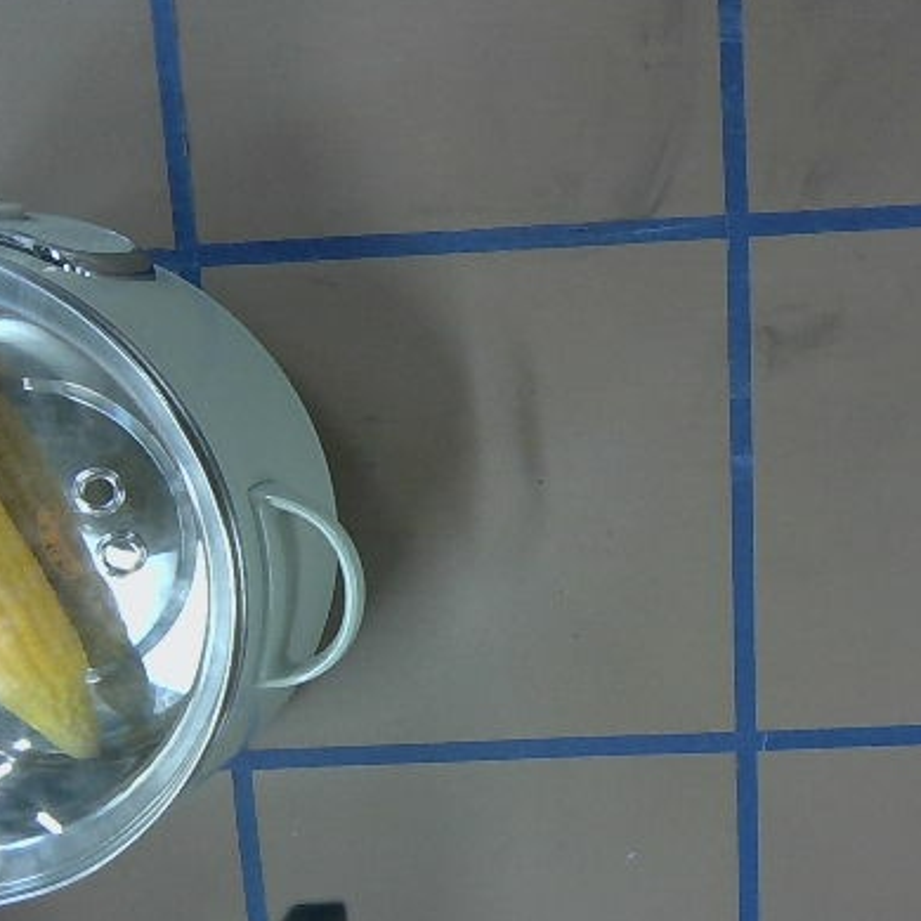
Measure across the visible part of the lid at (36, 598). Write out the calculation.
Real size ≈ 21.8 cm
Opposite edges: (36, 265), (36, 891)
Apparent size = 891 - 265 = 626 px
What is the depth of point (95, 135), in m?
0.472
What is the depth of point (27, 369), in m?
0.430
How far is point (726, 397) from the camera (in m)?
0.486
